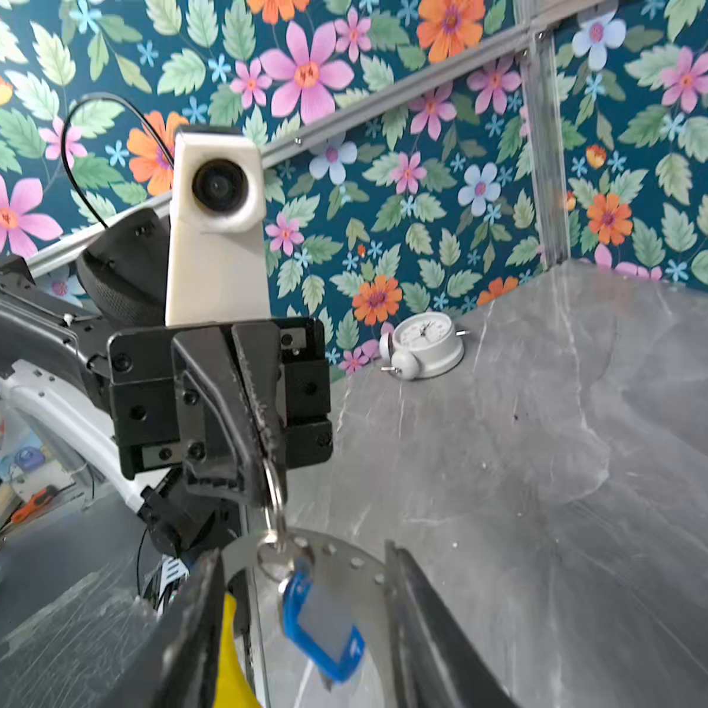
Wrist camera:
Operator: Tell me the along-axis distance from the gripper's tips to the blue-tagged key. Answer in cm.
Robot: 0.7 cm
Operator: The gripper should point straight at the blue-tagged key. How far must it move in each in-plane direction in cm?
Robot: right by 0.4 cm, then down by 3.4 cm
